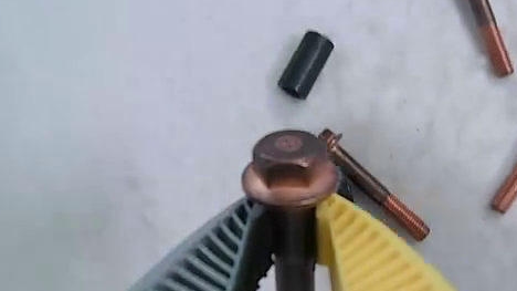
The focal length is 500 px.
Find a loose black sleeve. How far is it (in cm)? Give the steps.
Location: (305, 62)
Endpoints: (289, 94), (322, 35)
Apparent size = √((322 − 289)² + (94 − 35)²) = 68 px
Real size ≈ 3.8 cm
Distance = focal length × real size / apparent size = 500 × 3.8 / 68 = 27.9 cm
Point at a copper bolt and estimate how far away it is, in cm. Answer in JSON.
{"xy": [286, 267], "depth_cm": 12.4}
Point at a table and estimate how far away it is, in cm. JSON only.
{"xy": [407, 22], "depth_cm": 29.0}
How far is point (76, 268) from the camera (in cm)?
27.0
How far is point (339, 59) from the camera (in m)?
0.288
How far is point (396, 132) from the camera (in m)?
0.274
